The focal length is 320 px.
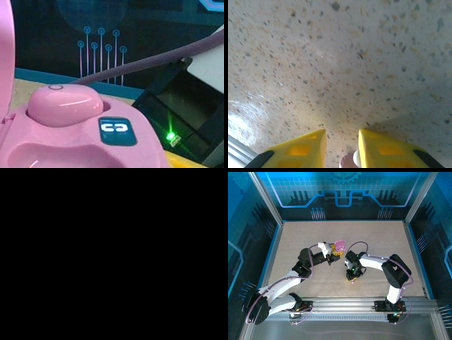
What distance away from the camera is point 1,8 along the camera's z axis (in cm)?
8.3

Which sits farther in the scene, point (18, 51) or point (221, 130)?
point (18, 51)

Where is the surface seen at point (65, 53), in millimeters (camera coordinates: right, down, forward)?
(-120, -80, 827)

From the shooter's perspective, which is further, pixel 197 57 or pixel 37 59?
pixel 37 59

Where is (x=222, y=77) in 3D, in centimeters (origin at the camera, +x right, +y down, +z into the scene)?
(6.1, -0.4, 18.9)

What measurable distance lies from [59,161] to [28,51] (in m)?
0.832

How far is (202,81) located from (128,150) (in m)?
0.139

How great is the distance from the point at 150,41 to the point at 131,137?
67.8cm

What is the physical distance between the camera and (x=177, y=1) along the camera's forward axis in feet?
2.232

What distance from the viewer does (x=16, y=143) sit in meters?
0.068

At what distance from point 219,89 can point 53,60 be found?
70.1 cm

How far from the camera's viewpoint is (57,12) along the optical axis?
78.0 centimetres

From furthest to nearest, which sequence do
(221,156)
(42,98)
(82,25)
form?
(82,25) → (221,156) → (42,98)

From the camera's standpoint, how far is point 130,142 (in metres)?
0.072

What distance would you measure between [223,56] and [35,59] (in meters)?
0.730

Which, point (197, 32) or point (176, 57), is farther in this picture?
point (197, 32)

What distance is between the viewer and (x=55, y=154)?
0.069 m

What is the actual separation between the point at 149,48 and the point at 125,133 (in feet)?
2.242

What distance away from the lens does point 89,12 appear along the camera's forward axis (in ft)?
2.470

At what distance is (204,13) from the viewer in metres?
0.675

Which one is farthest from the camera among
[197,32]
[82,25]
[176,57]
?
[82,25]

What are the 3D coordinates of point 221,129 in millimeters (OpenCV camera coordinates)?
(54, 22, 172)

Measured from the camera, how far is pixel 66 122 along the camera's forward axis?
0.078m
